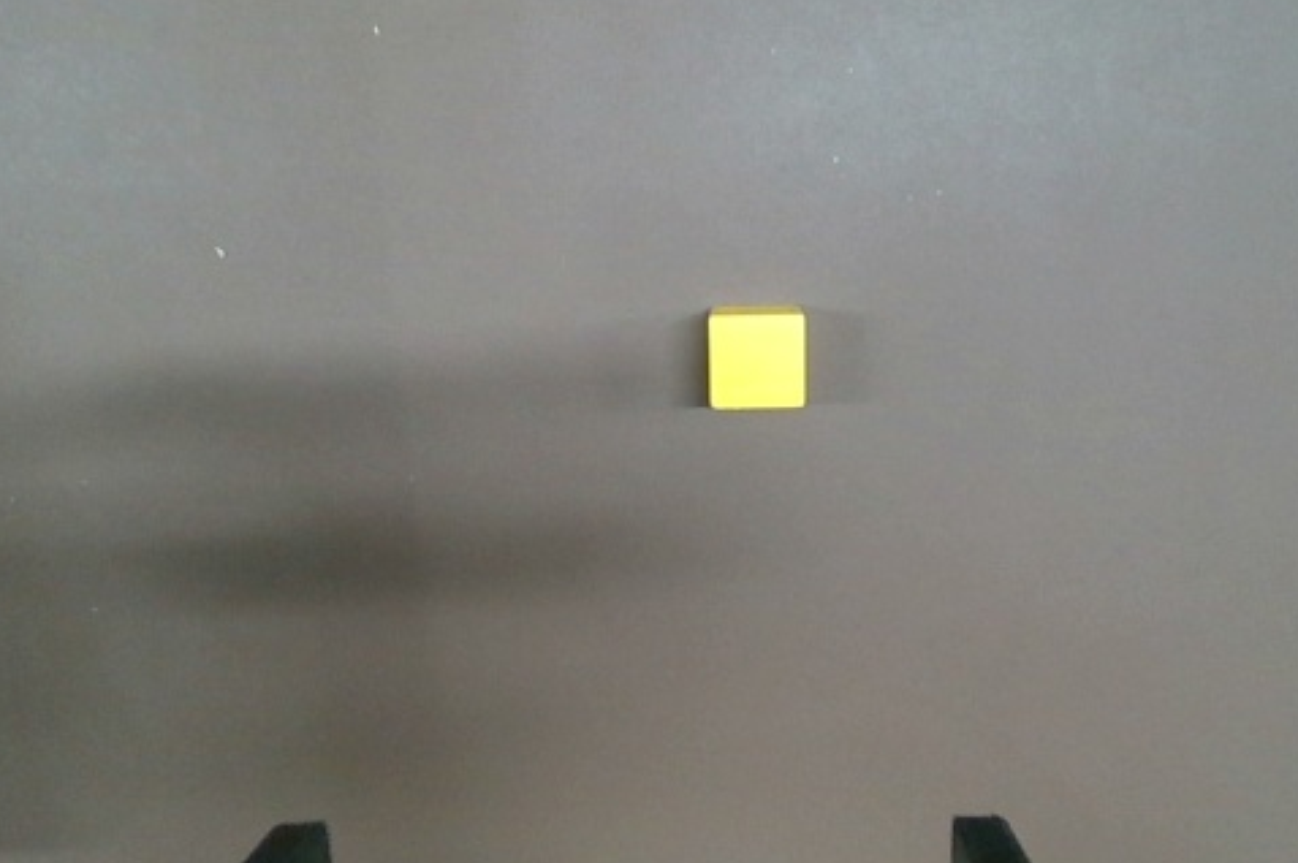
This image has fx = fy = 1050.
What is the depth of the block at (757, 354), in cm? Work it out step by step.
True size ≈ 5.2 cm
Edges: (757, 308), (757, 408)
Apparent size = 408 − 308 = 100 px
Depth = focal length × true size / apparent size = 1050 × 5.2 / 100 = 54.6 cm
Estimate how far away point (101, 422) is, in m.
0.612
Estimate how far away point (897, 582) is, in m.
0.624
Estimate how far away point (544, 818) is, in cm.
66.7
